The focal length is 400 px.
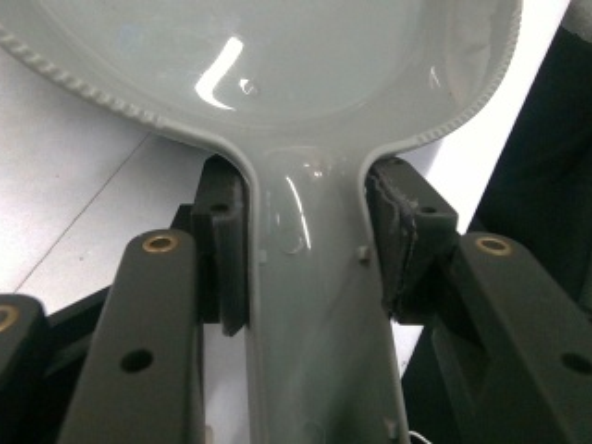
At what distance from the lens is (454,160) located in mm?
156

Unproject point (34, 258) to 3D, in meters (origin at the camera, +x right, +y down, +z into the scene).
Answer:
(-0.067, 0.009, 0.099)

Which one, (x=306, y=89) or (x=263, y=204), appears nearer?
(x=263, y=204)

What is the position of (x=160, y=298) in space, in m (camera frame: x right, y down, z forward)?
(-0.022, 0.012, 0.063)

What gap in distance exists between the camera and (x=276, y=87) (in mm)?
118

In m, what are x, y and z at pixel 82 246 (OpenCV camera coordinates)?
(-0.057, 0.007, 0.103)

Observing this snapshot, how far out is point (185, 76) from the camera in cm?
10.8

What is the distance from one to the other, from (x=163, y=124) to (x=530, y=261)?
0.256 ft

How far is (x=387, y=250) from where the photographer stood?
0.09m

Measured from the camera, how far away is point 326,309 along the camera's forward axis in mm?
87

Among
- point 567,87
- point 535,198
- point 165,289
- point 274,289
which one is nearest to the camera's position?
point 165,289

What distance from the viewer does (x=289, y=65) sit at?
0.12m

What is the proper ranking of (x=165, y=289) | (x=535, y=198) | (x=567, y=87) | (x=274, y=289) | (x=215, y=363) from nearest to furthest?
(x=165, y=289) → (x=274, y=289) → (x=215, y=363) → (x=535, y=198) → (x=567, y=87)

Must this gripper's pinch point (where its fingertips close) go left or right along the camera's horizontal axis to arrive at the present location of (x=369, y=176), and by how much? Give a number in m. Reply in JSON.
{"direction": "right", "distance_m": 0.018}

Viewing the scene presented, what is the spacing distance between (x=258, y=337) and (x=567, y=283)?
261 millimetres

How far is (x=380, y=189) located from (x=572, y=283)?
23.9 centimetres

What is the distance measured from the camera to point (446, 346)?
0.270 ft

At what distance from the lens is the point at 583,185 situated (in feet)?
0.95

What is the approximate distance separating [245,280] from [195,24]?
75 millimetres

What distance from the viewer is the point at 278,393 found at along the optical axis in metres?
0.08

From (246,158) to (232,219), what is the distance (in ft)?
0.07

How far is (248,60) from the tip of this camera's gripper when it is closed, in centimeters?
4.6

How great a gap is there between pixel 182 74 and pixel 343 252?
0.06 meters

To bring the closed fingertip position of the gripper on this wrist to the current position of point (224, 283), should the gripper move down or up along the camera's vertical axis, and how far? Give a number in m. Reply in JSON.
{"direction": "down", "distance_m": 0.017}

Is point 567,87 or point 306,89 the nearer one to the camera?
point 306,89

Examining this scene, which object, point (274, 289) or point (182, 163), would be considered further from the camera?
point (182, 163)

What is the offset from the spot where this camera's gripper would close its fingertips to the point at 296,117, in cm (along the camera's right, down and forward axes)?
(0.0, -2.6, 1.0)
